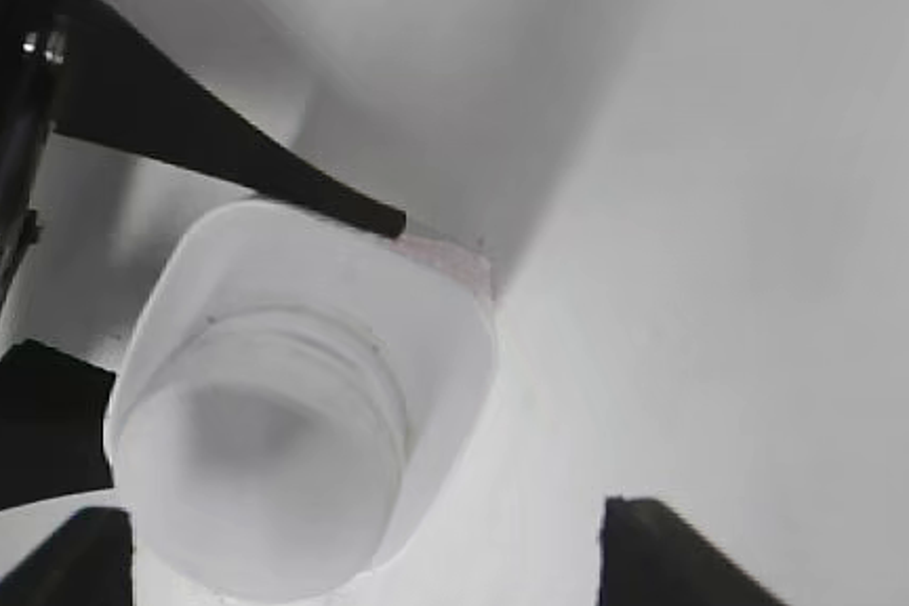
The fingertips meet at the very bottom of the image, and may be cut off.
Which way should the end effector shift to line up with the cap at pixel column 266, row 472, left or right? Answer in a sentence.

For alignment with the cap at pixel column 266, row 472, the direction of travel is left.

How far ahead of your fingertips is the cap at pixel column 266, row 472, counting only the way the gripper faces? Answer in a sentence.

The approach depth from the fingertips to the cap at pixel column 266, row 472 is about 10 mm.

